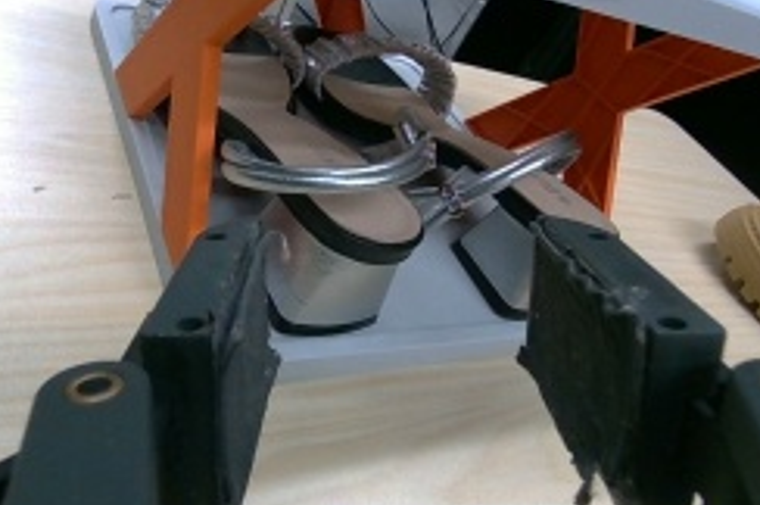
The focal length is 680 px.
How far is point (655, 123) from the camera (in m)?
0.689
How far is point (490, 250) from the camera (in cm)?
32.4
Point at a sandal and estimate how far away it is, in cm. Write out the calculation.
Position in the image: (344, 216)
Endpoints: (222, 176), (418, 176)
Size in the image = 418 - 222 = 196 px
Real size ~ 6.3 cm
Distance from the camera = focal length * real size / size in the image = 680 * 6.3 / 196 = 21.9 cm
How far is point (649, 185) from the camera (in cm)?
55.3
